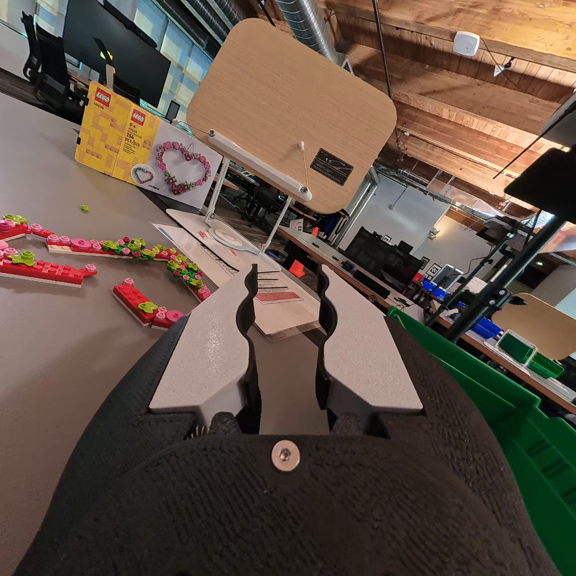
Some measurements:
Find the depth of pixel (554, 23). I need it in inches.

That's 84.7 inches.

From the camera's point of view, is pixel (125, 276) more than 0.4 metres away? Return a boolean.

False

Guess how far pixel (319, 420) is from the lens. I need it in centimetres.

The camera is 22.3 centimetres from pixel (319, 420).

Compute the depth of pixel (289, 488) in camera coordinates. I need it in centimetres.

That's 4.5 centimetres.

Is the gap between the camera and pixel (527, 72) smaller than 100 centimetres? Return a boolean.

False

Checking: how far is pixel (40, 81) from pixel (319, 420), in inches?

Close to 167.9 inches.

